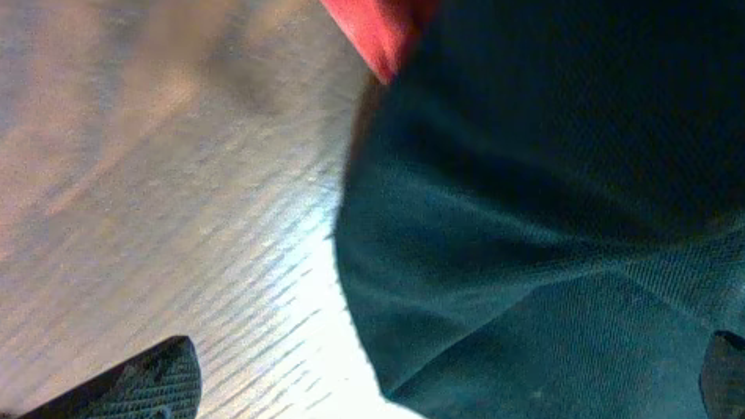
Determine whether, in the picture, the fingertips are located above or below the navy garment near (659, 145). below
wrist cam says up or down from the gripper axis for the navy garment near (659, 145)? up
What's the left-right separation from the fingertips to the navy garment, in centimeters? right 4.8 centimetres
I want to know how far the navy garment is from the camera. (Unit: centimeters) ~11.5 centimetres
